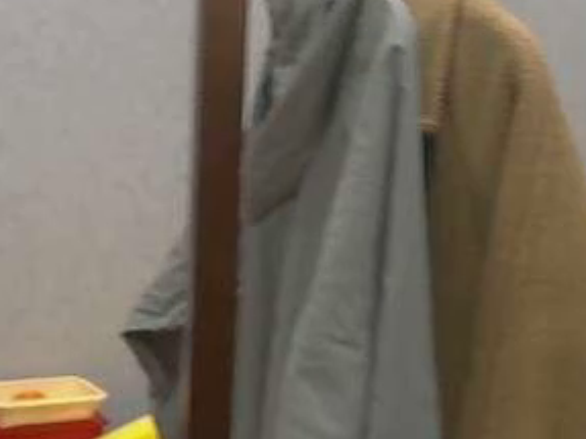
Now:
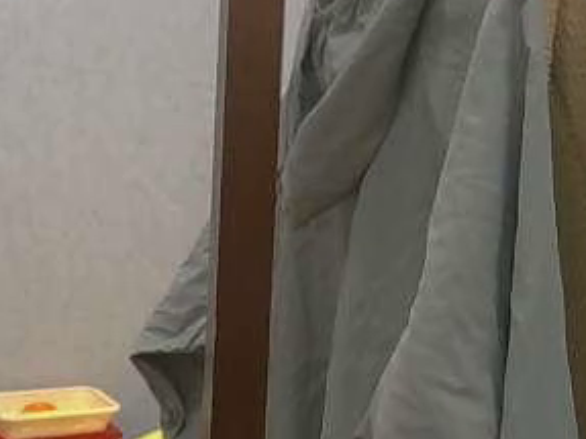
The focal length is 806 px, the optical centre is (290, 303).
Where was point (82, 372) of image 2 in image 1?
[70, 362]
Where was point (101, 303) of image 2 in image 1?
[87, 296]
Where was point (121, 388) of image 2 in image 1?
[107, 376]
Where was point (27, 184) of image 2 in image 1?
[17, 183]
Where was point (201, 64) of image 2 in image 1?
[183, 68]
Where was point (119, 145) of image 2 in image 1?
[105, 146]
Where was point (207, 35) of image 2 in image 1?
[188, 41]
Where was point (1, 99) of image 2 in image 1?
out of view
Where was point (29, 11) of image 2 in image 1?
[19, 18]
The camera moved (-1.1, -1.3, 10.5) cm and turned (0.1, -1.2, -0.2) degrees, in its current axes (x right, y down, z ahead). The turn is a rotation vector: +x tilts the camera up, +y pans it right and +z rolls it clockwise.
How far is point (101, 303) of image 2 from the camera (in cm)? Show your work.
Same point in image 1: (87, 296)
Lens distortion: small
Corrected for the turn = (87, 296) rotated by (-0.1, 1.2, 0.2) degrees = (105, 297)
Parallax in y = 297 - 303 = -6 px, too small to triangulate
Depth by eye ≈ 203.0 cm
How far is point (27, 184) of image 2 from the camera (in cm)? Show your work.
Same point in image 1: (17, 183)
Lens distortion: small
Corrected for the turn = (17, 183) rotated by (-0.1, 1.2, 0.2) degrees = (36, 184)
Parallax in x = 36 - 27 = 9 px, too small to triangulate
Depth by eye ≈ 188.1 cm
